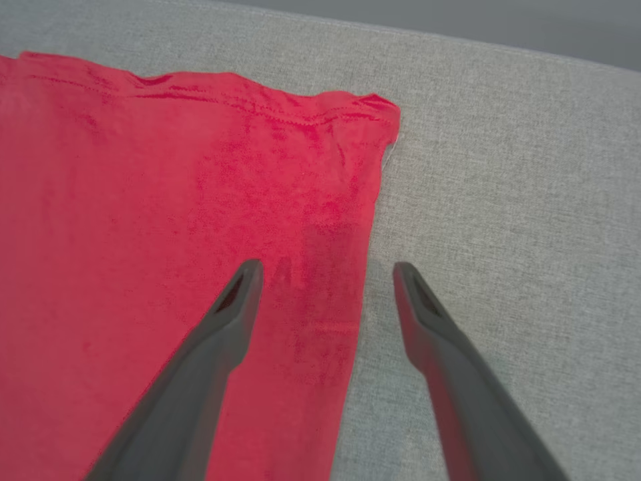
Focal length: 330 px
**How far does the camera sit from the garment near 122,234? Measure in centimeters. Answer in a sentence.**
The distance between the lens and the garment near 122,234 is 18.5 cm.

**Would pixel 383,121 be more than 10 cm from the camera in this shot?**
Yep.

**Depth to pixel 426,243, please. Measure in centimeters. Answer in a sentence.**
The estimated depth of pixel 426,243 from the camera is 18.3 cm.

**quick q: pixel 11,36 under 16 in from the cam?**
Yep.

